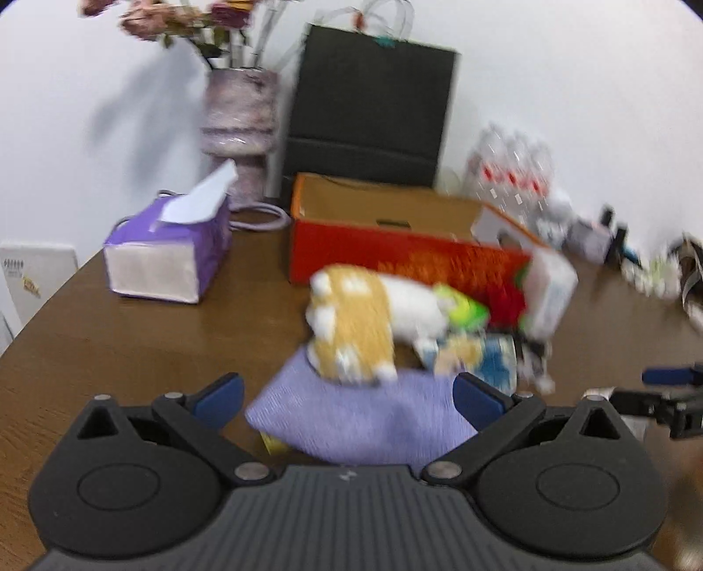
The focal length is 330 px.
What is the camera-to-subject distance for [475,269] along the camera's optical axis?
13.51 inches

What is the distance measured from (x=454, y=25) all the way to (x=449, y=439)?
0.688 metres

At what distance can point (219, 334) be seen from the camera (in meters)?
0.256

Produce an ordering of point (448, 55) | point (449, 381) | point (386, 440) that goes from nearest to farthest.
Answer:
point (386, 440)
point (449, 381)
point (448, 55)

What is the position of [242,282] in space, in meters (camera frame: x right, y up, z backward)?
(-0.111, 0.013, -0.329)

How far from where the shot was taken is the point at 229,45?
362mm

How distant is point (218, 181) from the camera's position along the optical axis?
320mm

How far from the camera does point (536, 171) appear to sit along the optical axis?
576mm

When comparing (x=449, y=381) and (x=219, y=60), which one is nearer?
(x=449, y=381)

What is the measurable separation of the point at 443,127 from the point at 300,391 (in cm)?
46.0

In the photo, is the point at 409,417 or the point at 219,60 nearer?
the point at 409,417

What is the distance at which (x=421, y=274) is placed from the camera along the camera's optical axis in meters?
0.341

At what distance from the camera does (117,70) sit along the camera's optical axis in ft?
1.426

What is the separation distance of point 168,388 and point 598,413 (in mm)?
240

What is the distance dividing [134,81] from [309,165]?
1.468 ft

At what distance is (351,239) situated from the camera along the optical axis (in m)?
0.309

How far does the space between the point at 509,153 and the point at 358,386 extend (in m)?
0.588

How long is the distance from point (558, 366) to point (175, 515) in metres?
0.341

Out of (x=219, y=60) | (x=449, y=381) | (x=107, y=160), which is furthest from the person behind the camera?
(x=107, y=160)

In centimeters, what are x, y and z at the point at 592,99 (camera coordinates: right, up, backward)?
(58.5, 46.9, -51.8)

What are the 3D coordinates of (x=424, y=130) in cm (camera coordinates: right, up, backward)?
(12.1, 26.4, -47.1)

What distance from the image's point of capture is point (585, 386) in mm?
256
